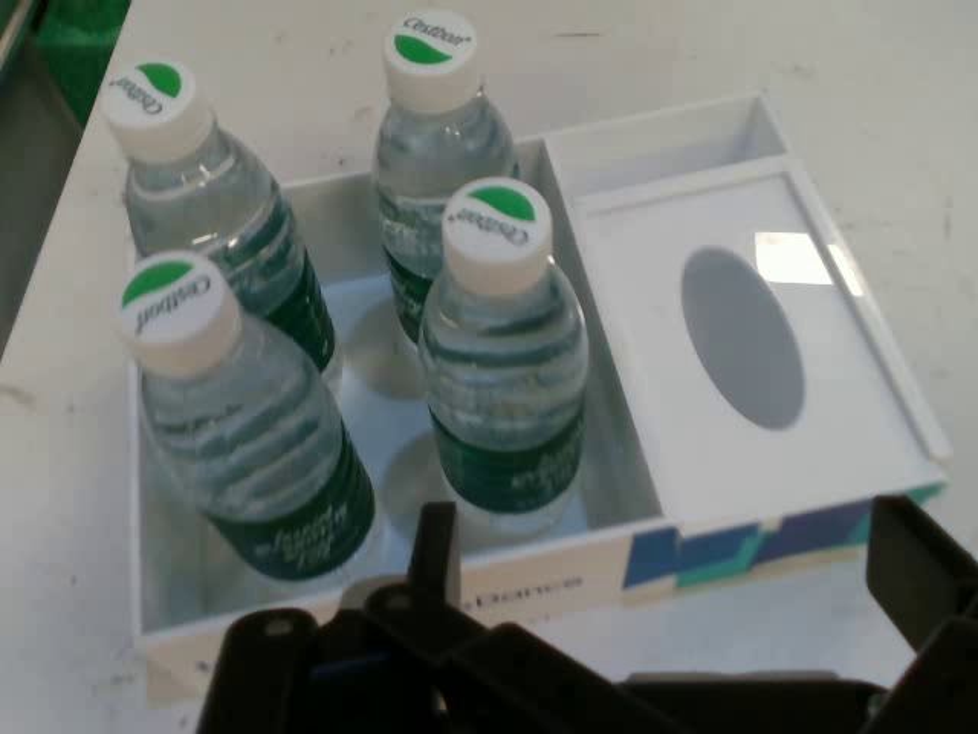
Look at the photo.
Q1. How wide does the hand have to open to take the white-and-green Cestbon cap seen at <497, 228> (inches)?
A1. About 1.2 inches.

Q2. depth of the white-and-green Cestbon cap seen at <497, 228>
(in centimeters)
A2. About 26.2 centimeters.

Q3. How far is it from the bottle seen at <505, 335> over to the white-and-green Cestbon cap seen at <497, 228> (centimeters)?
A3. About 3.8 centimeters.

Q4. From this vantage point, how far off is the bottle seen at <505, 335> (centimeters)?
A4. About 28.6 centimeters.

